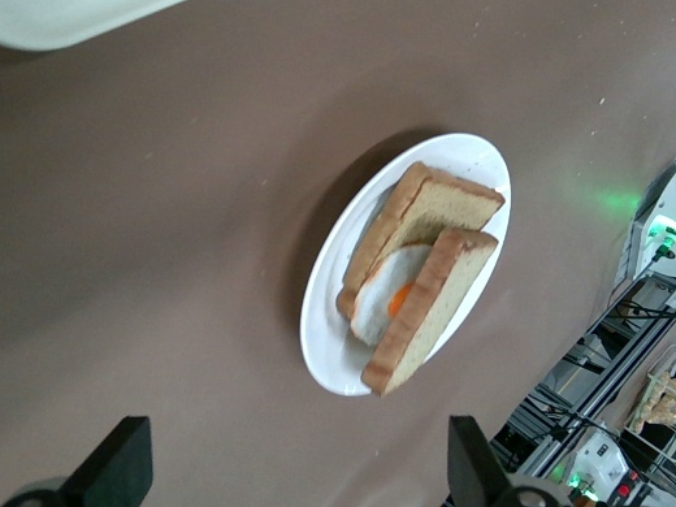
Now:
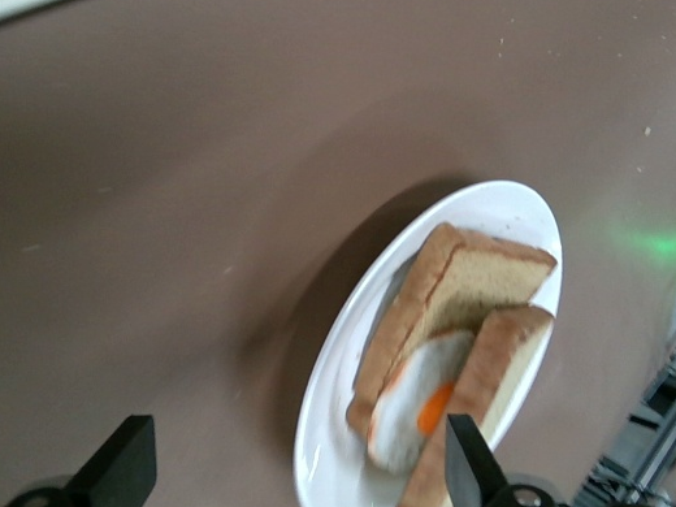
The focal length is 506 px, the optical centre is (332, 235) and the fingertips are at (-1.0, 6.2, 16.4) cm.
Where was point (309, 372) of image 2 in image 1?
[311, 266]
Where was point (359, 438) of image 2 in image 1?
[345, 318]
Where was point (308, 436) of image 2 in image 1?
[309, 313]
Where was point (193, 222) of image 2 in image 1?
[243, 146]
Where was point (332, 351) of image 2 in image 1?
[329, 251]
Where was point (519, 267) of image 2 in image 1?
[473, 200]
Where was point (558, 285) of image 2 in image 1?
[506, 219]
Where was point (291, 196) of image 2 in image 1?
[310, 134]
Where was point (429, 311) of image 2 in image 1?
[402, 226]
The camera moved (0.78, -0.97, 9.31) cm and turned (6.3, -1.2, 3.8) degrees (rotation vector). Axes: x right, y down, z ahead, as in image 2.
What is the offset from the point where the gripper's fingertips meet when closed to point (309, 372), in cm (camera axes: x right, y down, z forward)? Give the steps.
In image 1: (311, 266)
Lens distortion: small
Without the rotation = (311, 266) rotated by (-6.3, 1.2, -3.8) degrees = (325, 323)
Parallax in y = 323 - 372 = -49 px
Pixels from centre = 323 - 235 = 88 px
Depth = (focal length * move down - pixels from centre * move ahead) / parallax = (506 * (-0.97) - 88 * 9.31) / (-49) = (-490.82 - 819.28) / (-49) = -1310.1 / (-49) = 26.7 cm
Right of the camera = (x - centre x) * depth / focal length = (309 - 332) * 26.7 / 506 = -1.2 cm
Down from the camera = (y - centre y) * depth / focal length = (372 - 235) * 26.7 / 506 = 7.2 cm
Offset = (right, down, depth) - fingertips = (-1.2, 7.2, 26.7) - (-1.0, 6.2, 16.4) = (-0.2, 1.0, 10.3) cm
Between the fingers? no
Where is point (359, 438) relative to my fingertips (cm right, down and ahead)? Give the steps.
In image 1: (345, 318)
Lens distortion: small
Without the rotation = (345, 318) rotated by (-6.3, 1.2, -3.8) degrees = (364, 375)
Parallax in y = 375 - 438 = -63 px
Pixels from centre = 375 - 235 = 140 px
Depth = (focal length * move down - pixels from centre * move ahead) / parallax = (506 * (-0.97) - 140 * 9.31) / (-63) = (-490.82 - 1303.4) / (-63) = -1794.22 / (-63) = 28.5 cm
Right of the camera = (x - centre x) * depth / focal length = (359 - 332) * 28.5 / 506 = 1.5 cm
Down from the camera = (y - centre y) * depth / focal length = (438 - 235) * 28.5 / 506 = 11.4 cm
Offset = (right, down, depth) - fingertips = (1.5, 11.4, 28.5) - (-1.0, 6.2, 16.4) = (2.5, 5.2, 12.1) cm
Between the fingers? no
